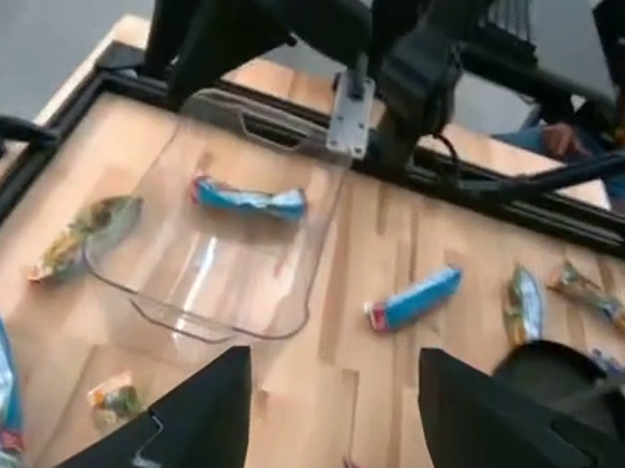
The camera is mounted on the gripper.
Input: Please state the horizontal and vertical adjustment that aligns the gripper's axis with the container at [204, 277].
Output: Move 9.5 cm to the left and 10.7 cm down.
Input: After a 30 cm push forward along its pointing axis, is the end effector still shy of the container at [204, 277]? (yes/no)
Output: yes
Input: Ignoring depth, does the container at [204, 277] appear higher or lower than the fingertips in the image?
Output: In the image, the container at [204, 277] appears higher than the fingertips.
